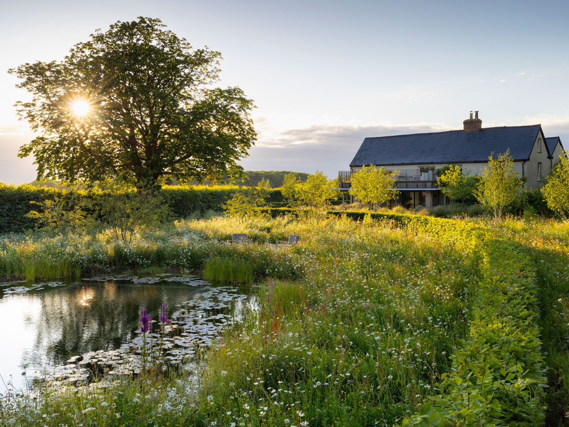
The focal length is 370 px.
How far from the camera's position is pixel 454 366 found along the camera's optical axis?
317 centimetres

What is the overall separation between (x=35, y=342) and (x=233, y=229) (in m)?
9.81

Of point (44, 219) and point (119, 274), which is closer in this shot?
point (119, 274)

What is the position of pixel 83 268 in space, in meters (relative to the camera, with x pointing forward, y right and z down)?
(11.99, -6.39, 1.76)

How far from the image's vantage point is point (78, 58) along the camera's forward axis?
68.7ft

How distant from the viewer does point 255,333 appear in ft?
17.6

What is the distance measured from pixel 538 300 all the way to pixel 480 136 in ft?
115

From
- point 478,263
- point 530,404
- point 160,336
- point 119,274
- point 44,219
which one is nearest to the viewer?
point 530,404

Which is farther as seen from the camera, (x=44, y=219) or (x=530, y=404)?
(x=44, y=219)

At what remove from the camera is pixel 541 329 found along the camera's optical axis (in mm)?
3878

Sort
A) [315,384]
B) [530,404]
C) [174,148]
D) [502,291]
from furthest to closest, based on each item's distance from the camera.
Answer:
[174,148] > [502,291] > [315,384] > [530,404]

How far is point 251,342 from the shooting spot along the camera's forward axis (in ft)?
16.4

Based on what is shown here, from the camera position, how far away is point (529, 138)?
32176 millimetres

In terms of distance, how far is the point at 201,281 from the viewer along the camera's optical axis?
10.7m

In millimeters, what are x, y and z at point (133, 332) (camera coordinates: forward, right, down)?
(6751, -2726, 2148)

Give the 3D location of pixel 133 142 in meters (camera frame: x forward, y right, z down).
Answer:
(21.32, -8.57, -4.02)

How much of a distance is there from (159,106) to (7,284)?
1359cm

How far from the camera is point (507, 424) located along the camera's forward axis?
2.12 m

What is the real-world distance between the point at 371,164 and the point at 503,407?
34.4 meters

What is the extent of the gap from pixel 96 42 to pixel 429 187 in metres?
28.1

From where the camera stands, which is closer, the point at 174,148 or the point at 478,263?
the point at 478,263

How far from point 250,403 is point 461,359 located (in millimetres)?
1915

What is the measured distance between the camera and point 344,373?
12.6ft
